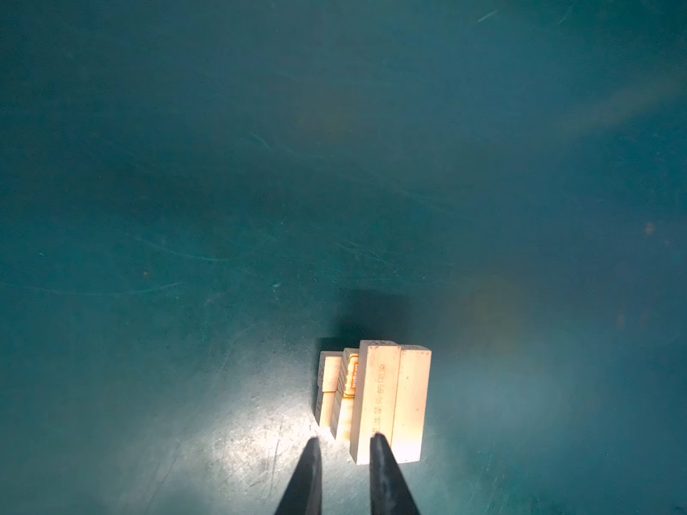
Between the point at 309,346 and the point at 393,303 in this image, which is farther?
the point at 393,303

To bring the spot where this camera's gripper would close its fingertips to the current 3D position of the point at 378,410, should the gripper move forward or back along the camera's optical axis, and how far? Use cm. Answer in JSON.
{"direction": "forward", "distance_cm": 9.3}

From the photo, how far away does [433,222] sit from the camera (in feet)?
0.804

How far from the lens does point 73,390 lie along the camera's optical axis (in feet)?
0.540

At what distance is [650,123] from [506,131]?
212 millimetres

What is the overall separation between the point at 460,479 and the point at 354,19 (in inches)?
14.67

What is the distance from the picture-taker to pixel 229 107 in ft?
0.634

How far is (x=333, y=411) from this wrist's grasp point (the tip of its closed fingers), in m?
0.120

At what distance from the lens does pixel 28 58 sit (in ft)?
0.531

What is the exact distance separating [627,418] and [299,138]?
483 mm

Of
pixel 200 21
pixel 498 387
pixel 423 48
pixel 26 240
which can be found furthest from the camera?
pixel 498 387

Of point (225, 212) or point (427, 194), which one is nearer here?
point (225, 212)

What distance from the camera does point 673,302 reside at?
14.39 inches

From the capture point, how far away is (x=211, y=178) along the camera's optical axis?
18.9 centimetres

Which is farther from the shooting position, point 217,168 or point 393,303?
point 393,303

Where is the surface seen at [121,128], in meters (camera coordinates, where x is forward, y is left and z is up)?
(0.175, 0.129, 0.069)

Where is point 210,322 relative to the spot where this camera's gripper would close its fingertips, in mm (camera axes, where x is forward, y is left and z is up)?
(99, 88, 18)

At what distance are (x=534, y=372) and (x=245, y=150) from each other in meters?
0.328

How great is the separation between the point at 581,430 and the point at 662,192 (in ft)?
0.922

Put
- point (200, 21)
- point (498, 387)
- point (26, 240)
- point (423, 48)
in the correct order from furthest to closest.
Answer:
point (498, 387)
point (423, 48)
point (200, 21)
point (26, 240)

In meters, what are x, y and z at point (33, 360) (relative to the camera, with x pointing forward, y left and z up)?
(0.159, 0.174, -0.054)

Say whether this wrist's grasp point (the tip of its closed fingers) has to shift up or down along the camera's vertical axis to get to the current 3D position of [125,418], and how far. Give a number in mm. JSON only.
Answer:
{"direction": "down", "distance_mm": 35}

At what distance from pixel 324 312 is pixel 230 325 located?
66 millimetres

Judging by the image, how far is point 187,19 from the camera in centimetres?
18.6

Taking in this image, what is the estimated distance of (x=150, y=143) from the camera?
17.9 centimetres

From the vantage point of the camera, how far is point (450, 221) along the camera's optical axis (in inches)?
9.86

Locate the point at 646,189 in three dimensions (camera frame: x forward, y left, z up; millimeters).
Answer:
(340, -352, 72)
